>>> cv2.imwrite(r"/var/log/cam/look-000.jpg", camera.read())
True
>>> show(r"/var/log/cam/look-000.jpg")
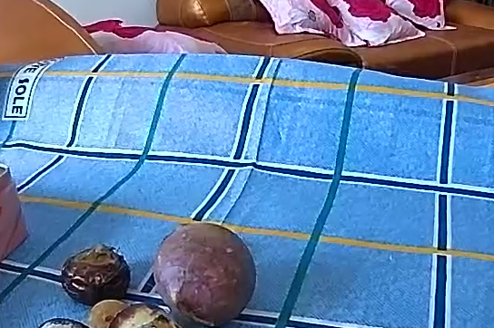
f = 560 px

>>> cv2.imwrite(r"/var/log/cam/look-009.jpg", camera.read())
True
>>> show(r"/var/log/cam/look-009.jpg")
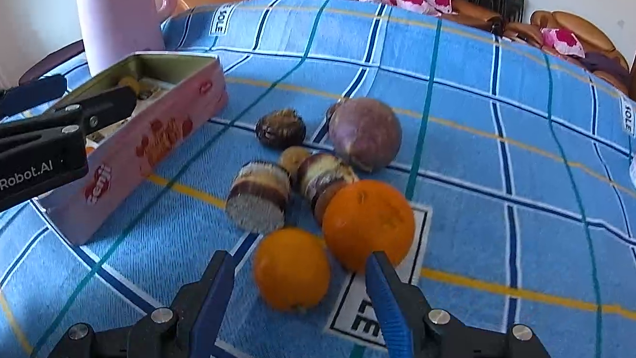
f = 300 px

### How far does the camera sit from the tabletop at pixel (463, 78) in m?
Approximately 0.29 m.

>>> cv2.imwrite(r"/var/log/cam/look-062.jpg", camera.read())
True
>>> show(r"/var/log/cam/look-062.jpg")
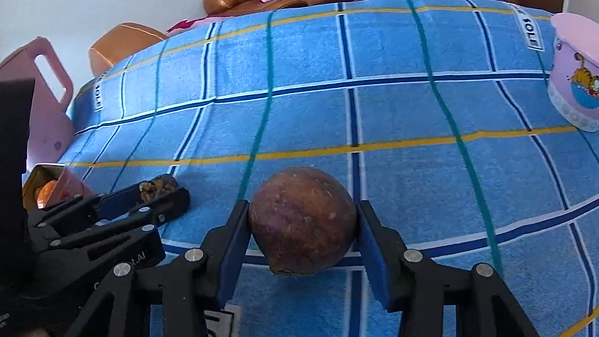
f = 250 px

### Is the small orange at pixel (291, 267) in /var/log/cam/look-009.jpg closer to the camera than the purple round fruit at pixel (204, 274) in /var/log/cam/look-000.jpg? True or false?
True.

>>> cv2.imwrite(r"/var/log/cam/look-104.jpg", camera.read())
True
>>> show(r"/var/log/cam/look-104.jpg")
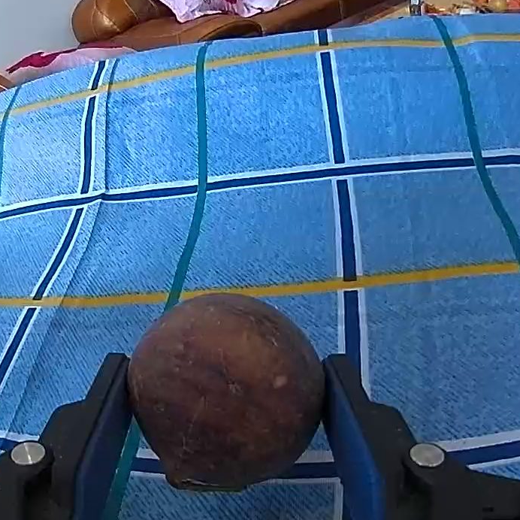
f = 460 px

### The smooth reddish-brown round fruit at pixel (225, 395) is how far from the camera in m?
Approximately 0.09 m.

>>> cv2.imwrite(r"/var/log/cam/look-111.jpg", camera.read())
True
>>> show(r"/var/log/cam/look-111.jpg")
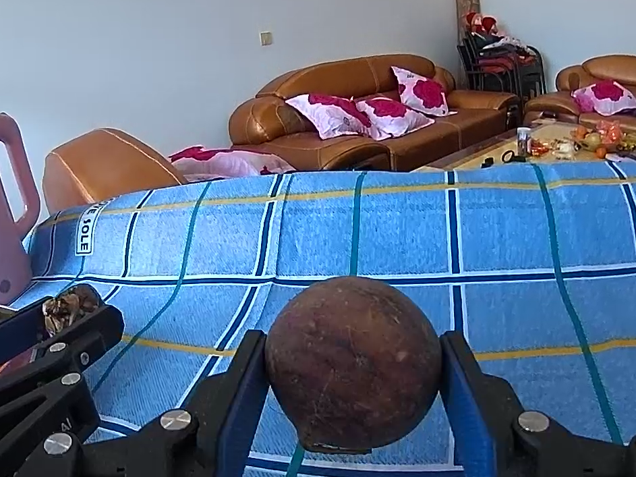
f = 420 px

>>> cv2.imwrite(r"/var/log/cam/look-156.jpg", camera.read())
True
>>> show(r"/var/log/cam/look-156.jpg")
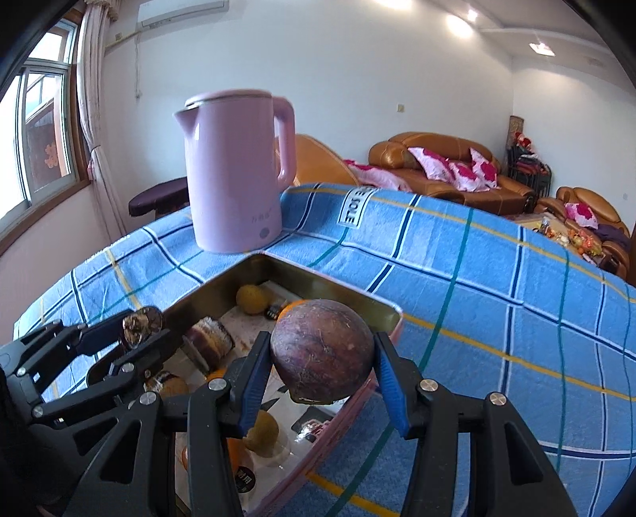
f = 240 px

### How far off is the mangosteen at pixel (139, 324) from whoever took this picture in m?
Approximately 0.12 m.

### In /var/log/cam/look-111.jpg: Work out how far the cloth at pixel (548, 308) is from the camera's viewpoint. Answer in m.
Approximately 0.25 m.

